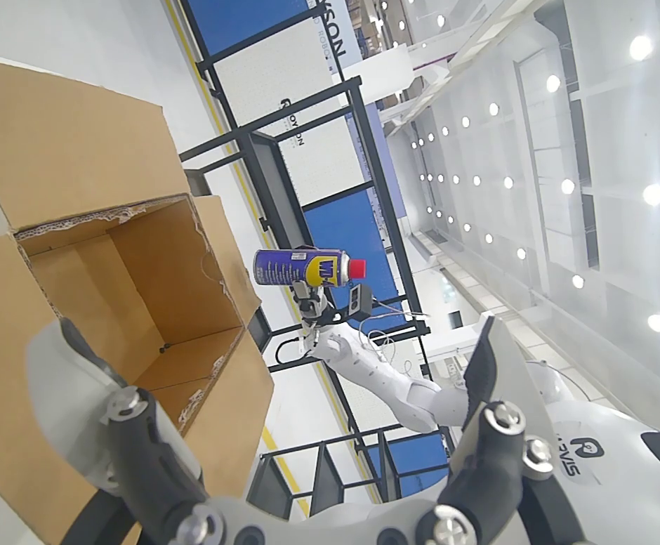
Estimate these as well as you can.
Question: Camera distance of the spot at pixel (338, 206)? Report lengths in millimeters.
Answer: approximately 3191 millimeters

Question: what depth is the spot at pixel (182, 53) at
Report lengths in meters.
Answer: approximately 2.745 meters

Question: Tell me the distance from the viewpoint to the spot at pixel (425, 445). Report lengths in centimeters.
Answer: approximately 330.6 centimeters

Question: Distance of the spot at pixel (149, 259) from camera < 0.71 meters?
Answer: yep

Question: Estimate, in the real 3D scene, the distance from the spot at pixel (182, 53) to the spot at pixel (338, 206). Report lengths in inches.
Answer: approximately 68.8 inches

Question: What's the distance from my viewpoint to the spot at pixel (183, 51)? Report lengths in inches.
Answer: approximately 109.6 inches

